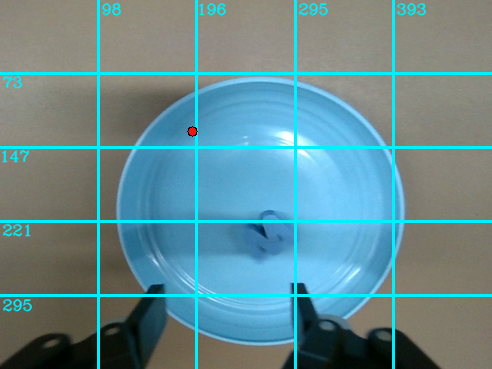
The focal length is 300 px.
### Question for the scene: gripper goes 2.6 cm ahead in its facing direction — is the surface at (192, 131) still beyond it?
Yes

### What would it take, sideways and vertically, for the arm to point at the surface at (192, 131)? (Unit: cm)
2.6 to the left and 9.2 up

